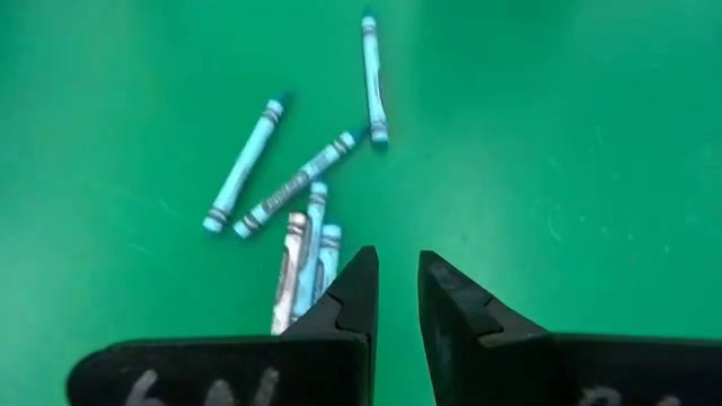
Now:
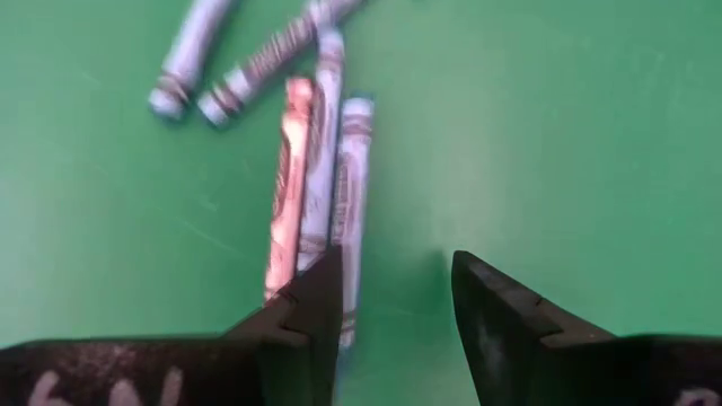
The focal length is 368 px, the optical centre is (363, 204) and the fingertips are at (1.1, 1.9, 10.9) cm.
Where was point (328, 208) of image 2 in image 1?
[311, 295]
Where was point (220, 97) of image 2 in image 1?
[247, 222]
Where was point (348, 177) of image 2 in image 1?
[324, 276]
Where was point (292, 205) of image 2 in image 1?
[288, 293]
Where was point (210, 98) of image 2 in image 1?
[241, 223]
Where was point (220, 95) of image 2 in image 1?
[247, 221]
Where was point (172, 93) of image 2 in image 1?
[218, 219]
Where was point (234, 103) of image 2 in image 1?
[256, 225]
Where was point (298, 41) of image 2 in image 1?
[298, 189]
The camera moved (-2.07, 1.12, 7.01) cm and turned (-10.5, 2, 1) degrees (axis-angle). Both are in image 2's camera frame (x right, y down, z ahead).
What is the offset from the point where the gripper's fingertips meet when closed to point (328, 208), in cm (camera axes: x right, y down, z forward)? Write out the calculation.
Match in image 1: (311, 295)
Lens distortion: small
Corrected for the turn = (311, 295) rotated by (10.5, -2, -1) degrees = (300, 227)
Parallax in x = 300 - 328 = -28 px
Pixels from centre = 300 - 363 = -63 px
Depth = (focal length · move right - pixels from centre · move ahead) / parallax = (368 · (-2.07) - (-63) · 7.01) / (-28) = (-761.76 - (-441.63)) / (-28) = -320.13 / (-28) = 11.4 cm
Right of the camera = (x - centre x) · depth / focal length = (328 - 363) · 11.4 / 368 = -1.1 cm
Down from the camera = (y - centre y) · depth / focal length = (208 - 204) · 11.4 / 368 = 0.1 cm
Offset = (right, down, depth) - fingertips = (-1.1, 0.1, 11.4) - (1.1, 1.9, 10.9) = (-2.2, -1.8, 0.5) cm
Would the fingertips close on that exact spot? maybe
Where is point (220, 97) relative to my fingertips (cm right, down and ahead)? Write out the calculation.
Match in image 1: (247, 222)
Lens distortion: small
Corrected for the turn = (247, 222) rotated by (10.5, -2, -1) degrees = (232, 156)
Parallax in y = 156 - 97 = 59 px
Pixels from centre = 156 - 204 = -48 px
Depth = (focal length · move down - pixels from centre · move ahead) / parallax = (368 · 1.12 - (-48) · 7.01) / 59 = (412.16 - (-336.48)) / 59 = 748.64 / 59 = 12.7 cm
Right of the camera = (x - centre x) · depth / focal length = (220 - 363) · 12.7 / 368 = -4.9 cm
Down from the camera = (y - centre y) · depth / focal length = (97 - 204) · 12.7 / 368 = -3.7 cm
Offset = (right, down, depth) - fingertips = (-4.9, -3.7, 12.7) - (1.1, 1.9, 10.9) = (-6.0, -5.6, 1.8) cm
Would the fingertips close on that exact spot? no
